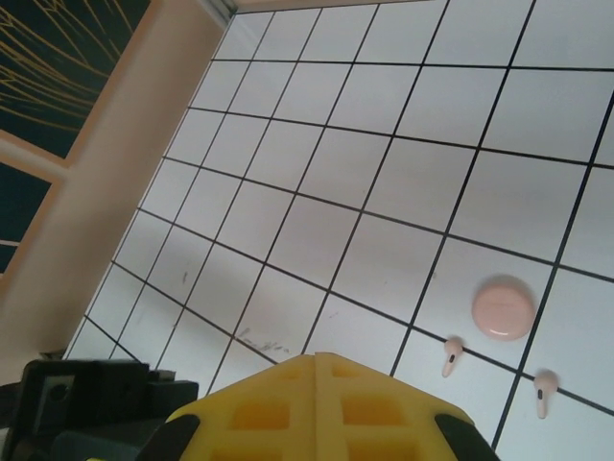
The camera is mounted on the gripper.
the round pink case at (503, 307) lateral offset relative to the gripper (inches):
6.6 right
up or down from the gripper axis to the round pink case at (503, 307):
down
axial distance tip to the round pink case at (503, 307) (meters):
0.196
